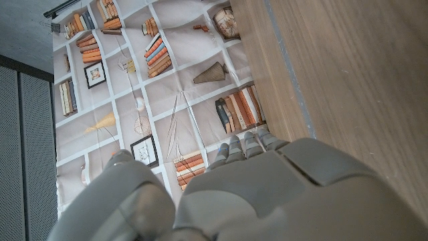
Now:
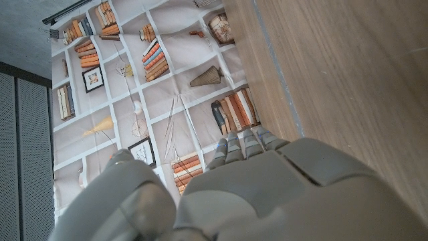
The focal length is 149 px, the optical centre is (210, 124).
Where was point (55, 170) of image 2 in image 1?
[58, 166]
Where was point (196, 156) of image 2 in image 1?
[200, 155]
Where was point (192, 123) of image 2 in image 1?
[196, 121]
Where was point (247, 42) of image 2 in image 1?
[254, 37]
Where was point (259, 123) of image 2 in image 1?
[265, 122]
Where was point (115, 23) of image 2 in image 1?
[117, 16]
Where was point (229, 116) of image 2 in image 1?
[234, 115]
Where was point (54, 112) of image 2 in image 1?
[56, 107]
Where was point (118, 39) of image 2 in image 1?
[119, 34]
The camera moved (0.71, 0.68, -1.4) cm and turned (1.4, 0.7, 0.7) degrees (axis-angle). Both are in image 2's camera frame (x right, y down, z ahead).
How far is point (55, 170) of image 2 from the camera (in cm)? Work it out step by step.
Same point in image 1: (58, 166)
Lens distortion: small
With the camera's turn undone = (58, 166) rotated by (-1.4, -0.7, -0.7) degrees = (54, 172)
Shift in y = 172 - 170 = 2 px, too small to triangulate
Depth ≈ 61.9 cm
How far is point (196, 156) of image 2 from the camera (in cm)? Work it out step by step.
Same point in image 1: (200, 155)
Lens distortion: small
With the camera's turn undone = (200, 155) rotated by (-1.4, -0.7, -0.7) degrees = (199, 159)
Shift in x = 199 - 196 = 3 px, too small to triangulate
Depth ≈ 52.9 cm
